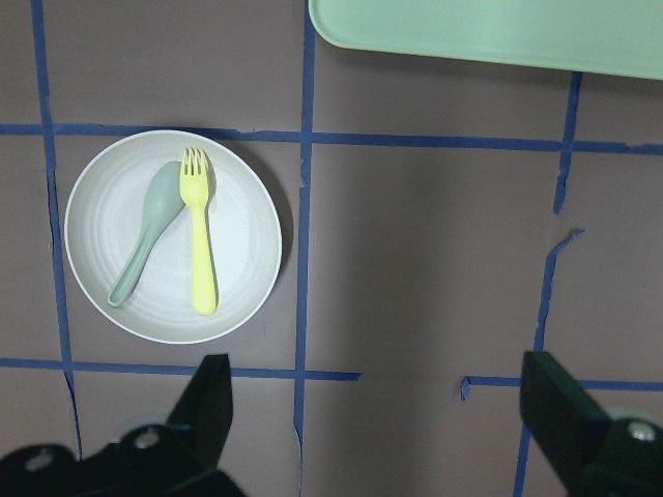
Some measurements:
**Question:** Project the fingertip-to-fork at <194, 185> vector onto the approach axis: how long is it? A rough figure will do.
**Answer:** approx. 286 millimeters

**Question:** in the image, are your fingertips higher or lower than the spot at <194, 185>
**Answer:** lower

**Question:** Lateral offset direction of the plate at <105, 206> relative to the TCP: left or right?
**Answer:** left

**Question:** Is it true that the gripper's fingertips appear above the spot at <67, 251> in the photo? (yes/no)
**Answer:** no

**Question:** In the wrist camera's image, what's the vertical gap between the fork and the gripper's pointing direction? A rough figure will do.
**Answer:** 35 millimeters up

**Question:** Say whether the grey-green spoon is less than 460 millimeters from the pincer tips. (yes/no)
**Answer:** yes

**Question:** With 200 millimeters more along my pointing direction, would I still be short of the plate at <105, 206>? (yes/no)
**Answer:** yes

